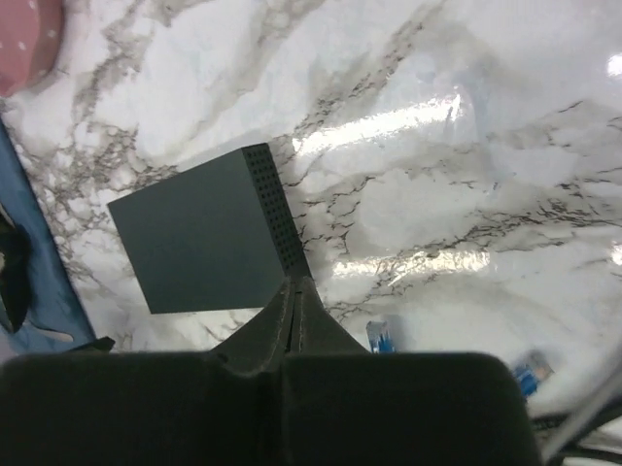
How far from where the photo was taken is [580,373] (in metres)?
0.184

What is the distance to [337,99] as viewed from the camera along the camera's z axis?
204 millimetres

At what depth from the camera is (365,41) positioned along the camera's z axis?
7.38 inches

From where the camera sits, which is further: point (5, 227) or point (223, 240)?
point (5, 227)

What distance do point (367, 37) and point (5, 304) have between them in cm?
52.6

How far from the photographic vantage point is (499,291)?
0.192m

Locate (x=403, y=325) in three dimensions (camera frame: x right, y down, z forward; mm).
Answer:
(54, 54, 227)

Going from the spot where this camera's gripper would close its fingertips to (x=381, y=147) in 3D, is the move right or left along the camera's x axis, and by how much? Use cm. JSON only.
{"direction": "right", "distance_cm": 4.2}

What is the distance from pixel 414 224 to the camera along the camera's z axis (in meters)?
0.204

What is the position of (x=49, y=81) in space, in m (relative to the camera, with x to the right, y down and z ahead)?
(-0.238, -0.138, 0.338)

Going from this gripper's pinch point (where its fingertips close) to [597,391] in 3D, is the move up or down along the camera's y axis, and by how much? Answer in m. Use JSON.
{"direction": "down", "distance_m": 0.056}

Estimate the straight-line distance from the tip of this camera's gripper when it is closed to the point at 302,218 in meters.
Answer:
0.097

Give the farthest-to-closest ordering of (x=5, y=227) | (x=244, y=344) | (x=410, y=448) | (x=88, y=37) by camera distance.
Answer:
(x=5, y=227)
(x=88, y=37)
(x=244, y=344)
(x=410, y=448)

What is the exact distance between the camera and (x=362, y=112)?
200mm

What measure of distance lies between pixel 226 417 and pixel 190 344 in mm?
333

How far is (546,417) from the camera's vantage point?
0.653ft

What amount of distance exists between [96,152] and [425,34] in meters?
0.292

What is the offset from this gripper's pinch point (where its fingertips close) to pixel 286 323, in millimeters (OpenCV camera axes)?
(-1, 3, -52)

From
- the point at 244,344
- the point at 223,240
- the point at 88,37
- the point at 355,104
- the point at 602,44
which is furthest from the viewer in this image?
the point at 88,37

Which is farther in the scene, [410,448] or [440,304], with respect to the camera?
[440,304]

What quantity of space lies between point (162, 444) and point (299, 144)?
8.19 inches

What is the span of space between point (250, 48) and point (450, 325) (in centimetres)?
19.6

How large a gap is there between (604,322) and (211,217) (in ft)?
0.715

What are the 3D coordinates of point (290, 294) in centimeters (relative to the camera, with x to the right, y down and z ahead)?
(-0.8, 1.9, 12.3)

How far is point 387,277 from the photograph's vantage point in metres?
0.223

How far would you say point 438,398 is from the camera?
31 millimetres

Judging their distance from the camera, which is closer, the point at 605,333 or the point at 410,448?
the point at 410,448
